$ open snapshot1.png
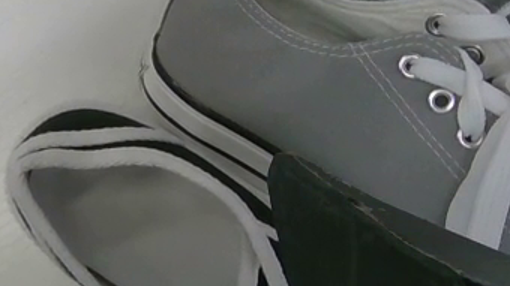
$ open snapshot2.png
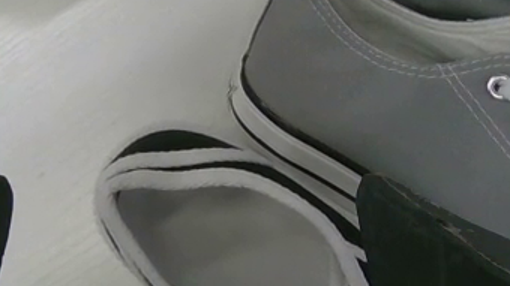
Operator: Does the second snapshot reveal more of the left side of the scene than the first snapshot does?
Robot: yes
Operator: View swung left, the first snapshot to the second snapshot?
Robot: yes
